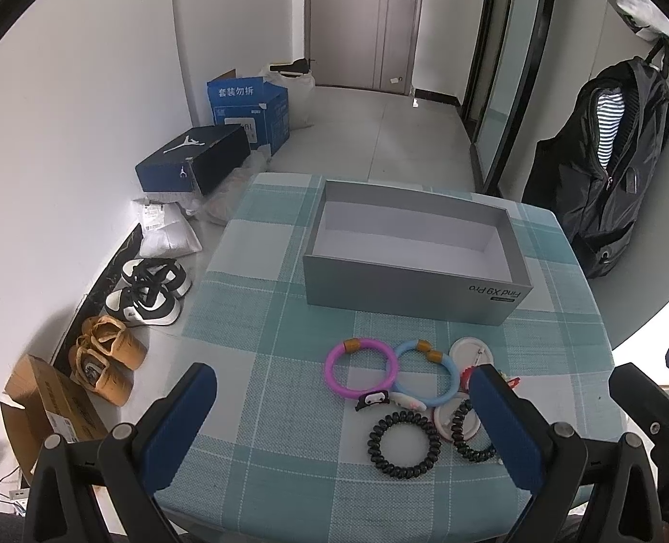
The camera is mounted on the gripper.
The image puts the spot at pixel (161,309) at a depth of 0.657 m.
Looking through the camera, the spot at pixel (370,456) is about 0.176 m away.
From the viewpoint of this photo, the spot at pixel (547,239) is 0.318 m away.
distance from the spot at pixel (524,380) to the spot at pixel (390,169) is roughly 1.127 m
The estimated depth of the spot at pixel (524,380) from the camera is 0.206 m.
